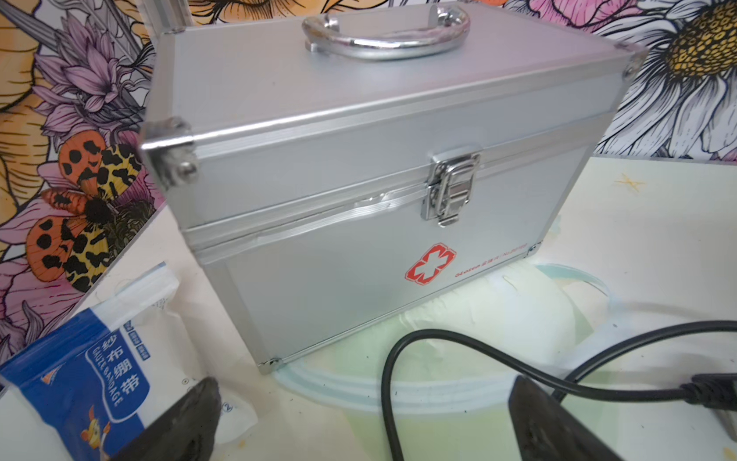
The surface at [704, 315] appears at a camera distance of 9.3 in.
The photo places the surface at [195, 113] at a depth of 4.1 in.
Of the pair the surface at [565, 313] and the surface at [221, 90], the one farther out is the surface at [565, 313].
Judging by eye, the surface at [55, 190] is 10.1 in from the camera.
